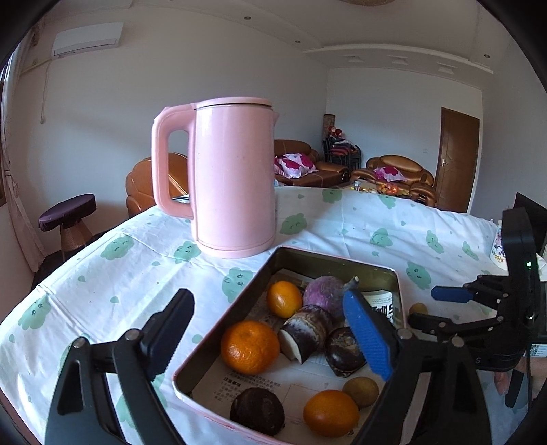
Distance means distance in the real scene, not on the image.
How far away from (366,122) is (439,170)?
5.922 ft

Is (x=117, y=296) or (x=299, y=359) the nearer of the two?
(x=299, y=359)

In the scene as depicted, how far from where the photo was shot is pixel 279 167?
247.9 centimetres

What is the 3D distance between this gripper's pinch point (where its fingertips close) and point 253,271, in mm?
151

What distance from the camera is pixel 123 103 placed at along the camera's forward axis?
1454mm

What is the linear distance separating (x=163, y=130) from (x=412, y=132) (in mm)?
4449

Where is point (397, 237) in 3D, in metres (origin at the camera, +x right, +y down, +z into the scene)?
(0.261, 0.007, 0.365)

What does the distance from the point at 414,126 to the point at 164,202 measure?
4.505 metres

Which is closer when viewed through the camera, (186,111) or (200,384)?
(200,384)

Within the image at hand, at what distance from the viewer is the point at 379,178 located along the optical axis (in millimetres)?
2985

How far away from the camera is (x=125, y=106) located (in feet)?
4.888

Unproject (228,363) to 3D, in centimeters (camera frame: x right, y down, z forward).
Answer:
(-3.0, 9.7, 13.5)

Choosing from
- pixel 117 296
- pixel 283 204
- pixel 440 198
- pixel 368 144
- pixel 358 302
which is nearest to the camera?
pixel 358 302

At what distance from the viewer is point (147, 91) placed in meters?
1.585

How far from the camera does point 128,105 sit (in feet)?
4.942

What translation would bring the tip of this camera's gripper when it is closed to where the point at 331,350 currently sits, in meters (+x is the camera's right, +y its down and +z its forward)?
(0.052, 0.059, 0.014)

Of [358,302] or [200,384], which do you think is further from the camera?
[200,384]

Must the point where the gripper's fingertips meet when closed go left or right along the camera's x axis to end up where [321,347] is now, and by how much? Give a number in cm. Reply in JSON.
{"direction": "right", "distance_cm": 4.5}

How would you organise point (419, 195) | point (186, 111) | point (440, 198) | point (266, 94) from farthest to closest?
point (440, 198) → point (266, 94) → point (419, 195) → point (186, 111)

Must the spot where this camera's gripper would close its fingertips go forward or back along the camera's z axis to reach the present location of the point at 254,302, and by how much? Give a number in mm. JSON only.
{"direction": "forward", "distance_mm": 85}

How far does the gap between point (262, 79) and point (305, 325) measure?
3.486 meters

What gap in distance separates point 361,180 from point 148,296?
131.43 inches

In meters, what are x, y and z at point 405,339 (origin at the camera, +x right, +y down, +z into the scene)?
(0.059, 0.045, 0.067)

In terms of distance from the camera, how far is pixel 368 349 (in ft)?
0.255

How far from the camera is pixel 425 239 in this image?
14.10 inches

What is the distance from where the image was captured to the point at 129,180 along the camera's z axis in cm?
154.9

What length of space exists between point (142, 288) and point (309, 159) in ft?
10.718
